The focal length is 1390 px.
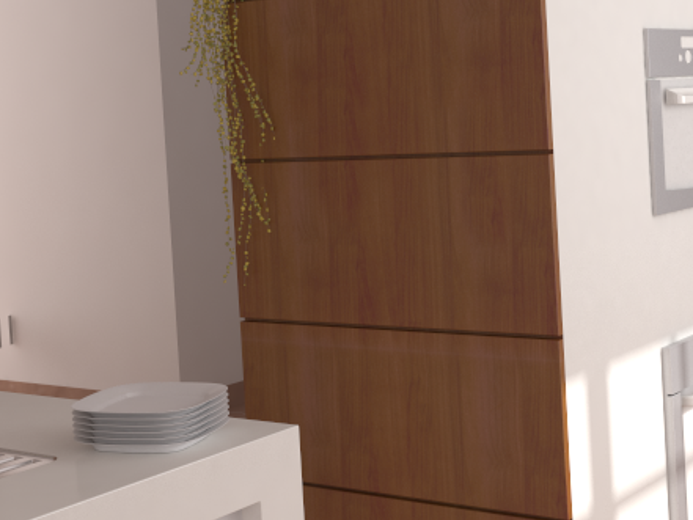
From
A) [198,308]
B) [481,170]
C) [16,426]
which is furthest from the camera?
[198,308]

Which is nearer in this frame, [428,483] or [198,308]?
[428,483]

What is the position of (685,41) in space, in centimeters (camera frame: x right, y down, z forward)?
(87, -56, 353)

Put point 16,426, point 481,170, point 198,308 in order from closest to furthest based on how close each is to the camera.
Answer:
point 16,426
point 481,170
point 198,308

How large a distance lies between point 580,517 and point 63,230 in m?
3.84

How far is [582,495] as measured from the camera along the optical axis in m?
3.10

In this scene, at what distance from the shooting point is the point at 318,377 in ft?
11.2

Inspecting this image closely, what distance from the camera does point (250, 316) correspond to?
352 cm

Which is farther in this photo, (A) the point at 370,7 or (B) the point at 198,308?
(B) the point at 198,308

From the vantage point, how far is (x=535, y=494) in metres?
3.10

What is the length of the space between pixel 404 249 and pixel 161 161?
296 cm

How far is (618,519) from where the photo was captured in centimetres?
325

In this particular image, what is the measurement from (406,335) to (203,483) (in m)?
1.16

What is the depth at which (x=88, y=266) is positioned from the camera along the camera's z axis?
6334 mm

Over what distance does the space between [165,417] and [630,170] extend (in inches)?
60.2

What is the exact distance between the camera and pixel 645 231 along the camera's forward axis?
336 cm

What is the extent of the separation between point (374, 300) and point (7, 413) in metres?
1.01

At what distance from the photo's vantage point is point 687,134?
3.55 metres

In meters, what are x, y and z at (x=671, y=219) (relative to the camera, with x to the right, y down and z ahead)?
(0.81, -0.10, 3.49)

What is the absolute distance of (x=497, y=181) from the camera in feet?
10.0

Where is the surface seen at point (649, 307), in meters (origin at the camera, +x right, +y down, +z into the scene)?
(0.73, 0.11, 3.39)

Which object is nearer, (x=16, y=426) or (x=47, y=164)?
(x=16, y=426)

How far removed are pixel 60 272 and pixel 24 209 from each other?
1.20 ft
